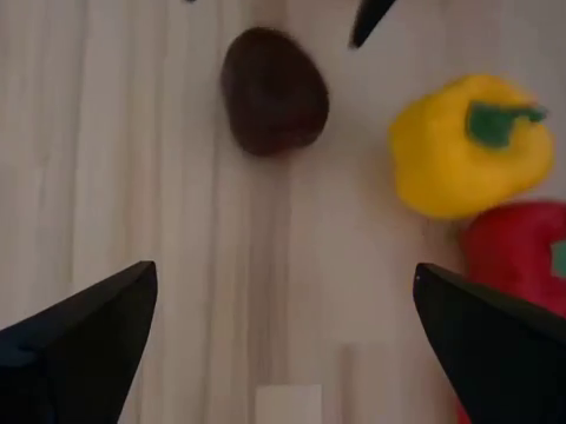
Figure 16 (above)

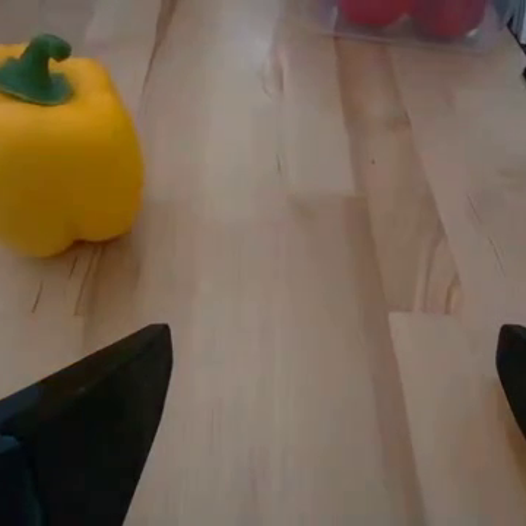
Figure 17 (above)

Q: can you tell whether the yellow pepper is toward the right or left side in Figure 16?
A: right
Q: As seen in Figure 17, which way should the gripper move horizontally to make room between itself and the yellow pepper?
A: right
